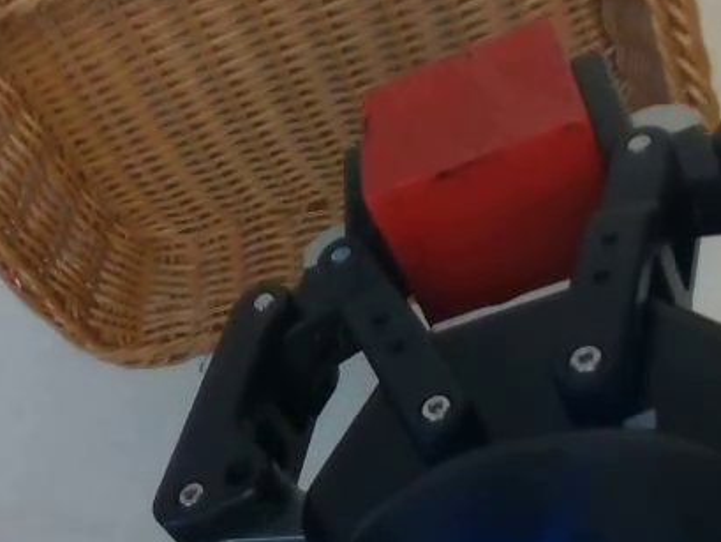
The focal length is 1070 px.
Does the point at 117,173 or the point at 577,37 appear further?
the point at 117,173

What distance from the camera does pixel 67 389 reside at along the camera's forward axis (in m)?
0.600

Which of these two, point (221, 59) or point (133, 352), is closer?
point (221, 59)

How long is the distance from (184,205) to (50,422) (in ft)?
0.663

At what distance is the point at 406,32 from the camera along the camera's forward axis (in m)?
0.427

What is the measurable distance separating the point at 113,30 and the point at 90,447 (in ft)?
0.946

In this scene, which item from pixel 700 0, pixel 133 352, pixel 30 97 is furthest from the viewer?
pixel 133 352

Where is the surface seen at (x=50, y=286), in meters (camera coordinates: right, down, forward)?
(-0.137, 0.007, 0.473)

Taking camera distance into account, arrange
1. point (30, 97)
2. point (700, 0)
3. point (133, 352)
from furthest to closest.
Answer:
point (133, 352) > point (30, 97) > point (700, 0)

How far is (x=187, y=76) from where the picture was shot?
44.6cm

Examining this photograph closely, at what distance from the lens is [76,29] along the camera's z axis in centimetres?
43.6

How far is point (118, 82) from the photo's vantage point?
449 millimetres

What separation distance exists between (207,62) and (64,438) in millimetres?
286

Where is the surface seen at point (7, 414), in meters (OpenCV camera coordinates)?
(-0.205, 0.083, 0.620)

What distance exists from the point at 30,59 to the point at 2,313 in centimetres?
17.2

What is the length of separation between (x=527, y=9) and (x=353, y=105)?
8.0cm

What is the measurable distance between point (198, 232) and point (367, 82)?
11.5 cm

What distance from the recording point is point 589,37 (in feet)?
1.399

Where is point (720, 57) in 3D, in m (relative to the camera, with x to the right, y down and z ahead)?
(0.144, -0.085, 0.437)

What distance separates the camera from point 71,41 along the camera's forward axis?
43.9 cm

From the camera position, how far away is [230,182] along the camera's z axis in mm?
480

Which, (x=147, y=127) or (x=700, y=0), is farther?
(x=147, y=127)

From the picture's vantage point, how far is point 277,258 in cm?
49.1
